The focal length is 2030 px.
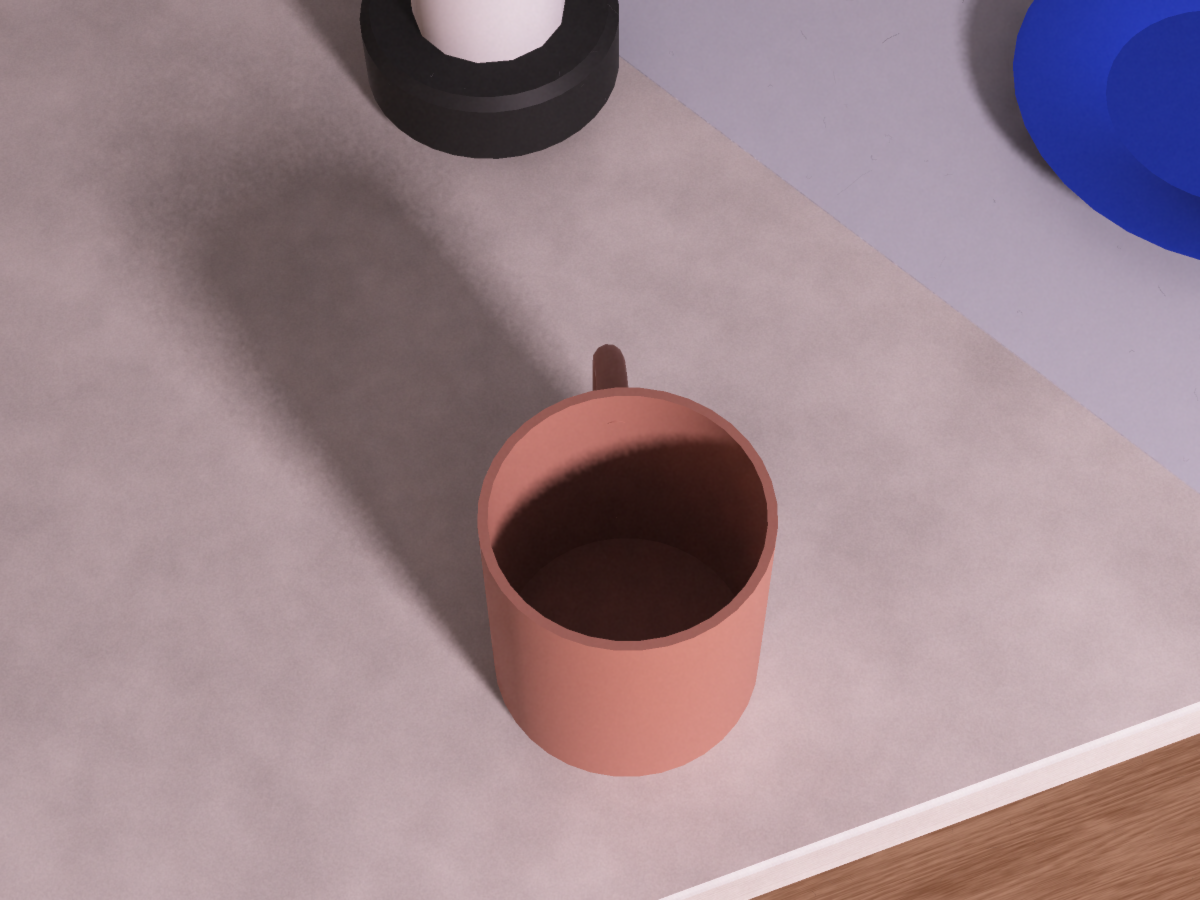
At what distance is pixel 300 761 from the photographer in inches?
25.75

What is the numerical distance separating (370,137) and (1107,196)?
0.28 meters

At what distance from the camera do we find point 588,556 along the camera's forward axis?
0.69 meters

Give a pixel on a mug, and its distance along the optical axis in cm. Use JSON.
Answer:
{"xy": [626, 563], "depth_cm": 68.5}

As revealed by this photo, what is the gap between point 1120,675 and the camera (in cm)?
66.7

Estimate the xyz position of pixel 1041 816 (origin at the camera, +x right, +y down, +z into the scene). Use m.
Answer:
(0.346, 0.287, 1.592)

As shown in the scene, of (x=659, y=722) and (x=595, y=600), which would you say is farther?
(x=595, y=600)

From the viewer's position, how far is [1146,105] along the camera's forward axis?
30.91 inches

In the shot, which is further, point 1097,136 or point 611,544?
point 1097,136

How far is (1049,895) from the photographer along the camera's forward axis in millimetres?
1559

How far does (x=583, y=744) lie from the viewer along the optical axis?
633mm

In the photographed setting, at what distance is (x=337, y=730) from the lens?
659 millimetres

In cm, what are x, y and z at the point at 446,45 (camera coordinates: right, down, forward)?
(-5.7, -15.1, 75.6)

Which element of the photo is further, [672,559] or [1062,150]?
[1062,150]

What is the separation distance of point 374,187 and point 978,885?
97.8 cm

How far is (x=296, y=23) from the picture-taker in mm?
817

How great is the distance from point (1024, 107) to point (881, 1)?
0.278ft

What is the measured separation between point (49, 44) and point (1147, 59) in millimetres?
436
